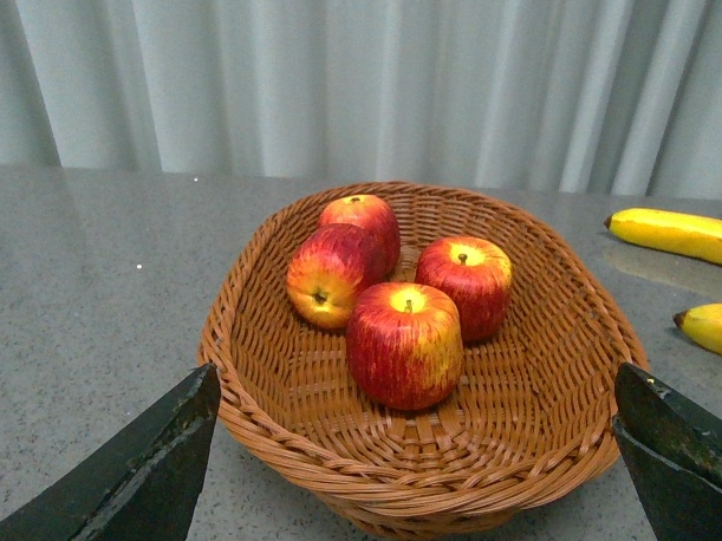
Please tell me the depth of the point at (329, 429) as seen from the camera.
About 26.1 centimeters from the camera.
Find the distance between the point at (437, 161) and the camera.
That's 69.0 centimeters.
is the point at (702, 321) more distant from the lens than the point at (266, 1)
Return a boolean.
false
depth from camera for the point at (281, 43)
Around 59.5 centimeters.
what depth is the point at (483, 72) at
Roughly 60.5 centimeters from the viewpoint.
